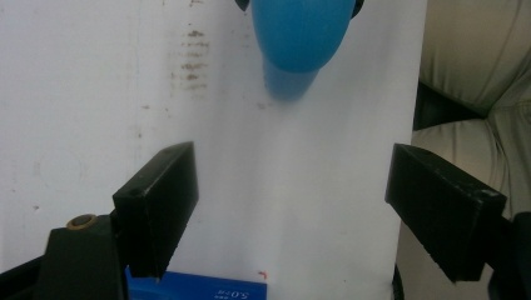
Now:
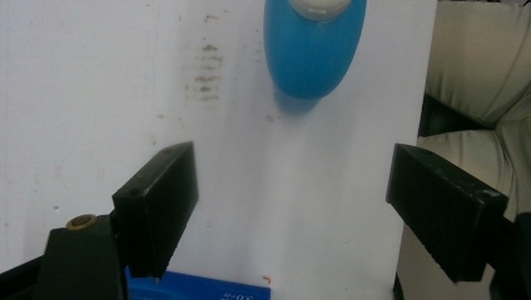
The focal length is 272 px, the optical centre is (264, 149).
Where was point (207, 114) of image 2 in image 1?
[195, 103]
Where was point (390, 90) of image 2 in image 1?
[384, 74]
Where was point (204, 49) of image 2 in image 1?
[190, 35]
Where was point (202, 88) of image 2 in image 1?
[189, 76]
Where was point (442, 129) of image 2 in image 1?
[434, 118]
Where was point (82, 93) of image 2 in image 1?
[60, 84]
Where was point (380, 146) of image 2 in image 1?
[375, 132]
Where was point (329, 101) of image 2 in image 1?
[322, 87]
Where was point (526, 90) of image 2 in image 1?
[518, 74]
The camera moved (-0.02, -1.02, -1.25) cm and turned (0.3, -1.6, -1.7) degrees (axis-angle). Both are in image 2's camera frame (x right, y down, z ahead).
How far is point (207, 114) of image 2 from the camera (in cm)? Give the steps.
Same point in image 1: (195, 103)
Lens distortion: small
Corrected for the turn = (195, 103) rotated by (-0.3, 1.6, 1.7) degrees = (204, 103)
Shift in y = 103 - 114 = -11 px
Pixels from centre = 103 - 149 = -46 px
Depth = (focal length * move down - pixels from centre * move ahead) / shift = (272 * (-1.02) - (-46) * (-1.25)) / (-11) = (-277.44 - 57.5) / (-11) = -334.94 / (-11) = 30.4 cm
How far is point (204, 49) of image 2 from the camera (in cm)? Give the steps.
Same point in image 1: (190, 35)
Lens distortion: small
Corrected for the turn = (190, 35) rotated by (-0.3, 1.6, 1.7) degrees = (202, 35)
Shift in y = 35 - 49 = -14 px
Pixels from centre = 35 - 149 = -114 px
Depth = (focal length * move down - pixels from centre * move ahead) / shift = (272 * (-1.02) - (-114) * (-1.25)) / (-14) = (-277.44 - 142.5) / (-14) = -419.94 / (-14) = 30.0 cm
